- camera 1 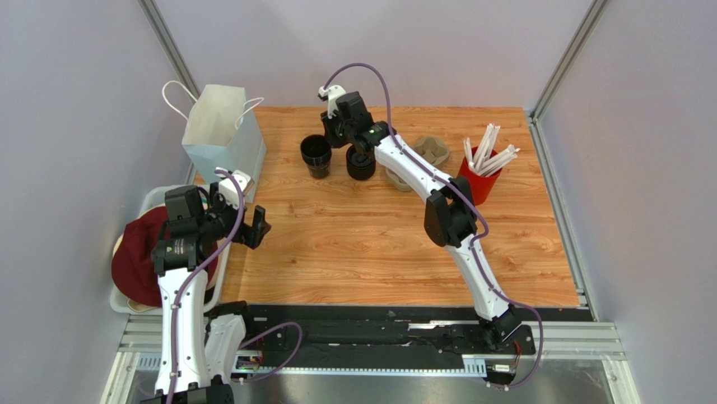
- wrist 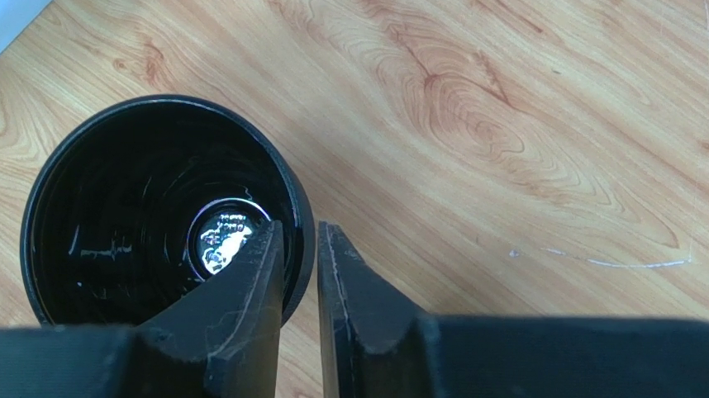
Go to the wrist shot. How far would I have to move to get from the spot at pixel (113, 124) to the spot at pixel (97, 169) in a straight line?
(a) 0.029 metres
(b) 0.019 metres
(b) 0.019 metres
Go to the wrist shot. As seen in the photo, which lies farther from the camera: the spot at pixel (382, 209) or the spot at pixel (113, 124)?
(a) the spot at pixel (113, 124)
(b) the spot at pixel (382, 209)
(b) the spot at pixel (382, 209)
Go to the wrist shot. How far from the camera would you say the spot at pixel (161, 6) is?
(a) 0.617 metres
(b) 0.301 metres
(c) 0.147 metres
(b) 0.301 metres
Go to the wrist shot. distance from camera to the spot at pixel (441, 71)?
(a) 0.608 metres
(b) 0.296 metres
(b) 0.296 metres
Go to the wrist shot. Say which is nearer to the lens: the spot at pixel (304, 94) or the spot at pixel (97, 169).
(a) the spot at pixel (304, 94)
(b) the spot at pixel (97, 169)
(b) the spot at pixel (97, 169)
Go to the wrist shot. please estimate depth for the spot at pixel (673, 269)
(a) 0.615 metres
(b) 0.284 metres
(b) 0.284 metres
